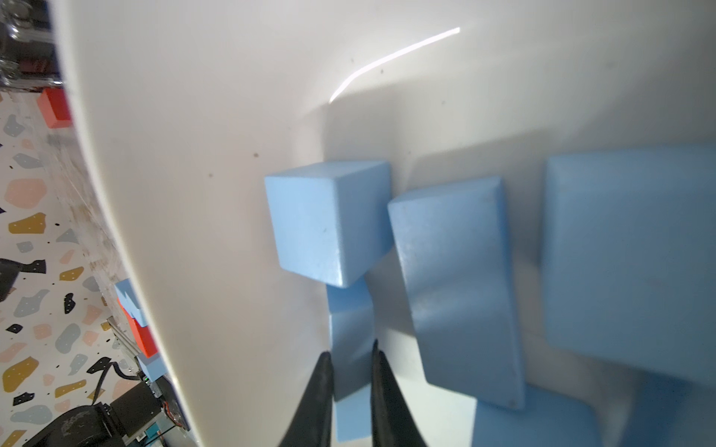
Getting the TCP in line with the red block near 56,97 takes 308 mm left and 80 mm up.
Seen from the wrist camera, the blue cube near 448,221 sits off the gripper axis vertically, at 60 mm up.
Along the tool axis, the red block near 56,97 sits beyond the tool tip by 219 mm.
